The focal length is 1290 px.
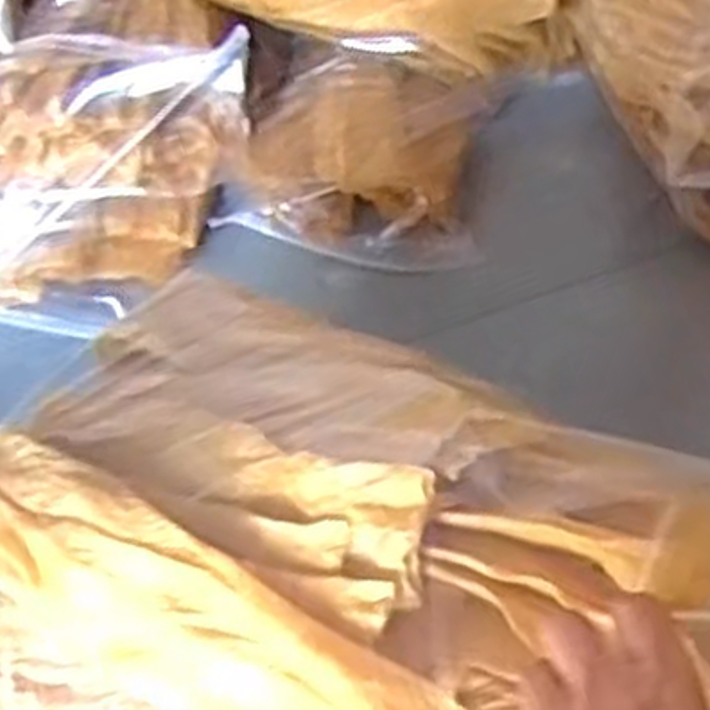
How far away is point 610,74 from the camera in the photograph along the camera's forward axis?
46.55 inches

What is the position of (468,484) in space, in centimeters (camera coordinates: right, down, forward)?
(5.3, 6.1, 60.3)

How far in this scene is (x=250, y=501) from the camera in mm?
618

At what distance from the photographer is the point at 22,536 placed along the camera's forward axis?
66.1cm

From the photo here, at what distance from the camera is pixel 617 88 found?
116.7 cm

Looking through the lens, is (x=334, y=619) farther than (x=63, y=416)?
No

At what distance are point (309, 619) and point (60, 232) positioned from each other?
0.64 metres

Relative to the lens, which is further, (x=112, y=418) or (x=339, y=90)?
(x=339, y=90)

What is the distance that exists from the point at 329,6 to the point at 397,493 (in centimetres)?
73.2

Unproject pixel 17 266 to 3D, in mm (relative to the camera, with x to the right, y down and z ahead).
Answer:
(-284, -74, 1117)

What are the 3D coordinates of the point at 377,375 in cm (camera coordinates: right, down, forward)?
(1.2, 1.1, 67.7)

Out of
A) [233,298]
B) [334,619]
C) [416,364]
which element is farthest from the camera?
[233,298]

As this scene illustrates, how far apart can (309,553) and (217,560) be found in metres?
0.04

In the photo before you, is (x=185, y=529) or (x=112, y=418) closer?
(x=185, y=529)

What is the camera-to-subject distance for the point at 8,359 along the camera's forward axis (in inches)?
45.45

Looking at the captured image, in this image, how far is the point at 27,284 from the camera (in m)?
1.12

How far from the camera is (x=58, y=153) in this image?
1.11 meters

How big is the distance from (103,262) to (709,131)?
0.52m

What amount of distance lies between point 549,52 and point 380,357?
67.4cm

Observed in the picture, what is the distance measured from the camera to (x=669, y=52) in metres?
1.08

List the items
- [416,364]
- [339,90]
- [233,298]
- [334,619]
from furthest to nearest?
[339,90] → [233,298] → [416,364] → [334,619]

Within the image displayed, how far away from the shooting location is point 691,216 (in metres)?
1.04

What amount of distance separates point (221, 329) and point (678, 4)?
561 millimetres
